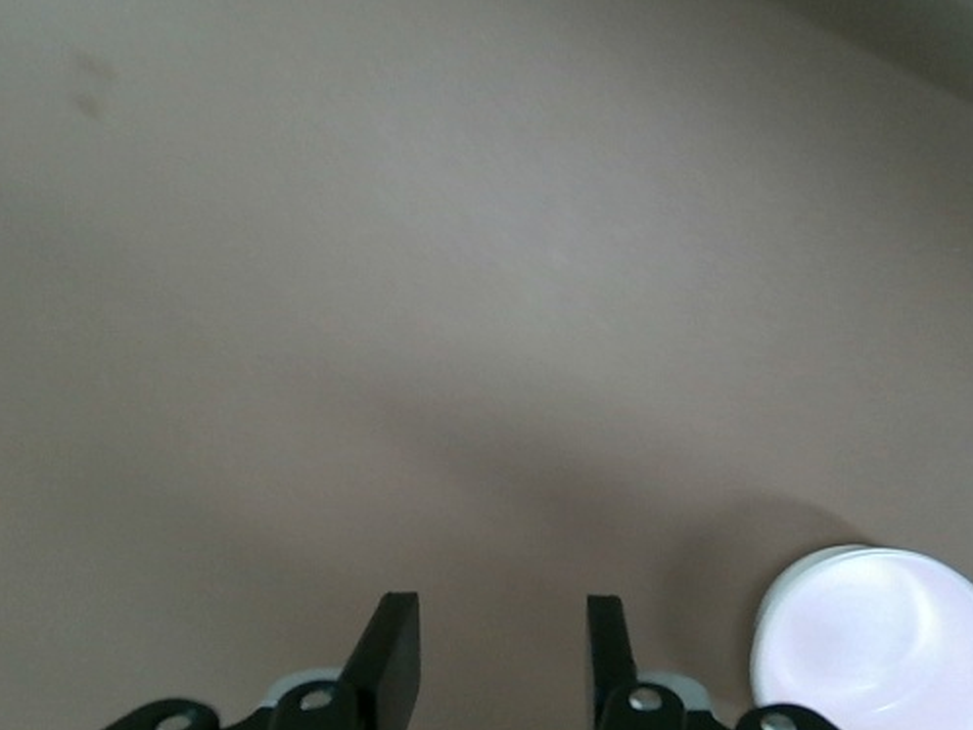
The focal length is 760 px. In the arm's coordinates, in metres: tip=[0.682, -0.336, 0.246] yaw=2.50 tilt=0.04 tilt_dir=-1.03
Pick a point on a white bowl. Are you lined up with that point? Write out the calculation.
White bowl: pixel (880, 638)
Going straight down, the gripper lands at: (547, 429)
Error right in the picture ≈ 0.173 m
Error up in the picture ≈ -0.110 m
Picture right, in the arm's axes = (cos(yaw), sin(yaw)) = (cos(2.50), sin(2.50)) = (-0.801, 0.598)
Picture up, in the arm's axes = (-sin(yaw), cos(yaw)) = (-0.598, -0.801)
Move = error right · picture right + error up · picture up = 0.173 · (-0.801, 0.598) + (-0.110) · (-0.598, -0.801) = (-0.073, 0.192) m
Target = tip + move = (0.682, -0.336) + (-0.073, 0.192) = (0.609, -0.144) m
Distance to move = √((-0.073)² + 0.192²) = 0.205 m
Lined up (within 0.02 m)? 0.205 ≥ 0.02, so no
